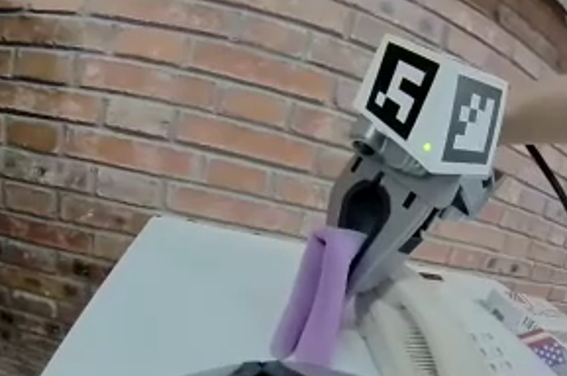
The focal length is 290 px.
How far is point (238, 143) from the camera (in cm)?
47.9
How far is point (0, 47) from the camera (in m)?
0.376
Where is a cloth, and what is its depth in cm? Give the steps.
Position in the image: (314, 294)
Edges: (294, 289), (343, 302)
Apparent span = √((343 − 294)² + (302 − 289)²) = 51 px
Real span ≈ 4.1 cm
Depth = focal length × real span ÷ apparent span = 290 × 4.1 ÷ 51 = 23.3 cm
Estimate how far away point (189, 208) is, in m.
0.504
